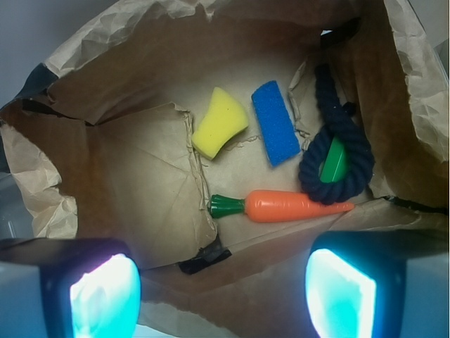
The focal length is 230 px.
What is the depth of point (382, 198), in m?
0.190
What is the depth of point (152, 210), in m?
0.226
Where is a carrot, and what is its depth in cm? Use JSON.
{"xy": [282, 206], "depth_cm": 20.2}
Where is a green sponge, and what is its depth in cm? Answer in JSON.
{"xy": [333, 162], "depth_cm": 19.4}
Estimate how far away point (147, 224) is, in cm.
22.6
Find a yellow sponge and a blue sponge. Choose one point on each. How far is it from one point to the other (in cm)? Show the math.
Yellow sponge: pixel (220, 124), depth ≈ 19.5 cm
Blue sponge: pixel (275, 124), depth ≈ 20.0 cm
Offset across the image ≈ 4.8 cm
Depth offset = 20.0 − 19.5 = 0.5 cm
Total distance = √(offset across the image² + depth offset²) = √(4.8² + 0.5²) = 4.8 cm
